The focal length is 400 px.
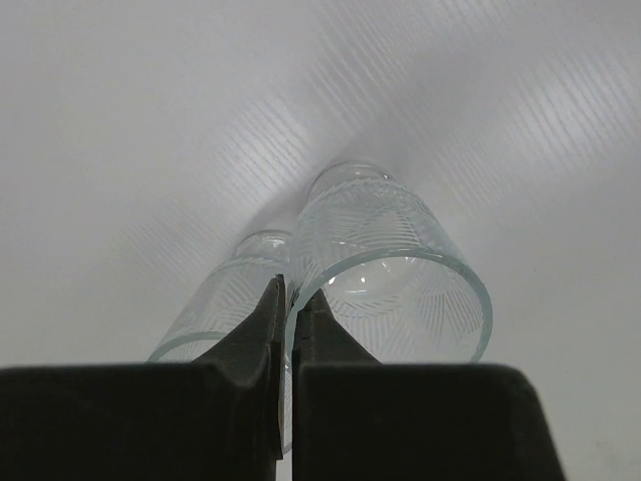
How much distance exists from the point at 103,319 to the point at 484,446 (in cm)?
30.7

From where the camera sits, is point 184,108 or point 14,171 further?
point 14,171

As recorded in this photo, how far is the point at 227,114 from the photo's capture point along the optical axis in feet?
0.719

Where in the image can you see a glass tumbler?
(395, 281)

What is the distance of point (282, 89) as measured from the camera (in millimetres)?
212

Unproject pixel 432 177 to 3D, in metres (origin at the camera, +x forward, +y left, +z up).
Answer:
(0.225, -0.064, 0.036)

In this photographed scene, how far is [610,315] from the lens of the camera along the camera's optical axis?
25.3 centimetres

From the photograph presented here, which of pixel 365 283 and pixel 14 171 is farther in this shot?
pixel 14 171

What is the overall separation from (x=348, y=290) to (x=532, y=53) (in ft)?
0.495

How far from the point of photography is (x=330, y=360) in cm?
7.8

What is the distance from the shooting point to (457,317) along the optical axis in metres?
0.163

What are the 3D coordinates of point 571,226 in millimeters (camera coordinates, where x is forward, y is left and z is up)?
(231, -149, 8)

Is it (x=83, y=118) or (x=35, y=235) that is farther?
(x=35, y=235)

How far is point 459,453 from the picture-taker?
2.9 cm

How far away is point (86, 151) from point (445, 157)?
210mm

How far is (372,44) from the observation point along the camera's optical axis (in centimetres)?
20.0

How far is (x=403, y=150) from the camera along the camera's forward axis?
22.0 centimetres
